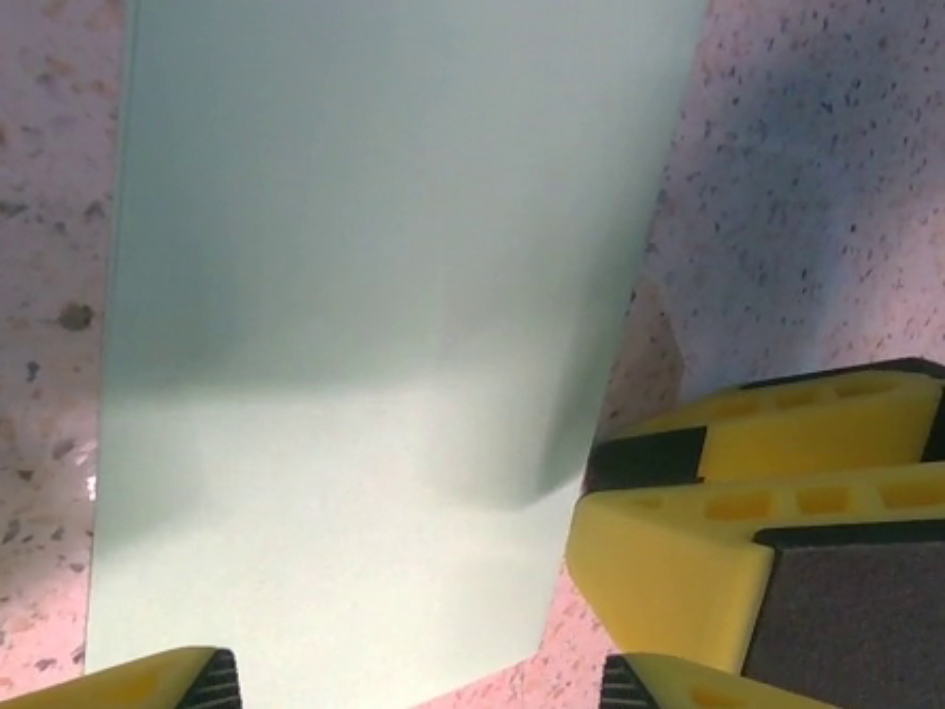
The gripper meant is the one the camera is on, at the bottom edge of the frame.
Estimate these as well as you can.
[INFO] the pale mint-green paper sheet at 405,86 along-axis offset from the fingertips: 5.0 centimeters
